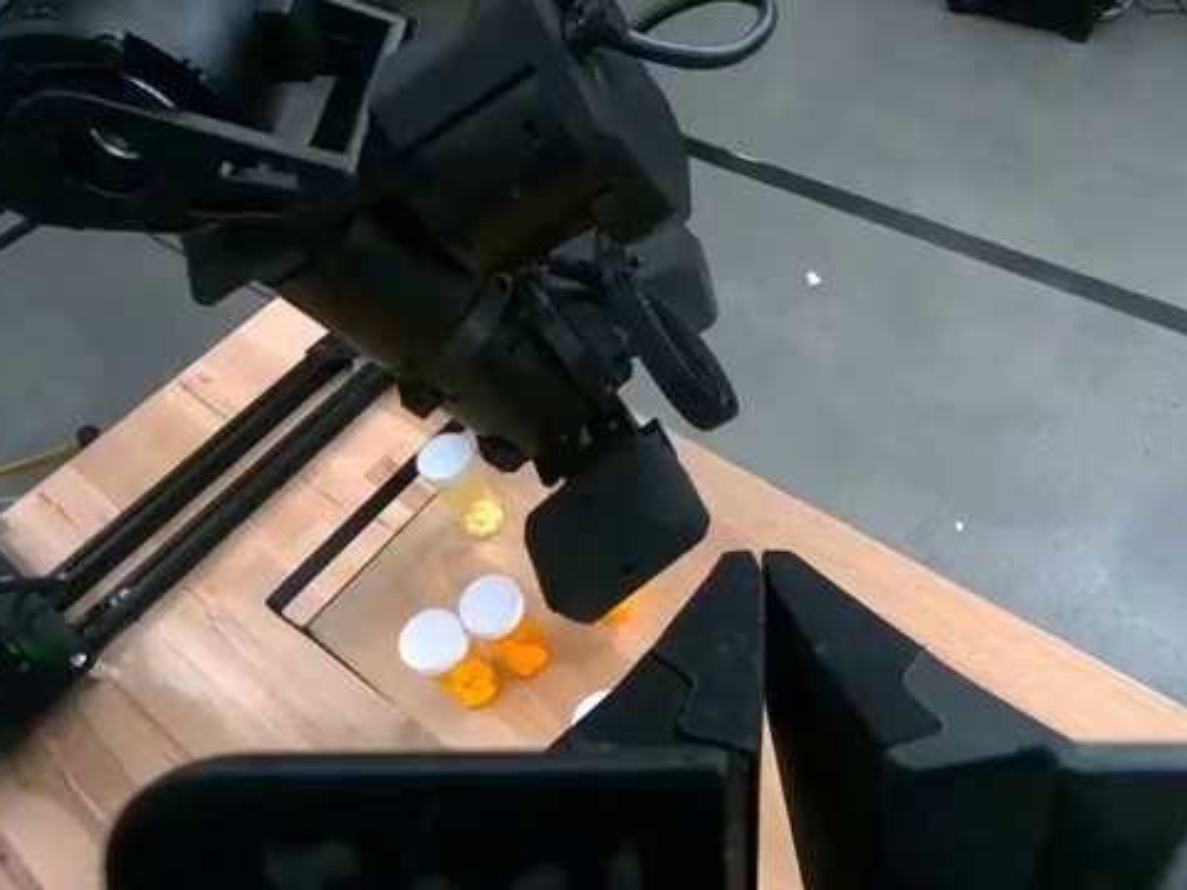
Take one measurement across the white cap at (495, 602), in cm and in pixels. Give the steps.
Real span ≈ 2.6 cm
Endpoints: (469, 629), (516, 582)
Span in pixels = sqrt((516 - 469)^2 + (629 - 582)^2) = 66 px
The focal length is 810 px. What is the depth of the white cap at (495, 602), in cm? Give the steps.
Depth = focal length * real span / span in pixels = 810 * 2.6 / 66 = 31.9 cm
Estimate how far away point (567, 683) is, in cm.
37.2
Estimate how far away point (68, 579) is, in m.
0.58
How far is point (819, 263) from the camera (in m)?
1.94
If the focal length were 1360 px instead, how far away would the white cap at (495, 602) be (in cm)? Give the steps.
Depth = focal length * real span / span in pixels = 1360 * 2.6 / 66 = 53.6 cm
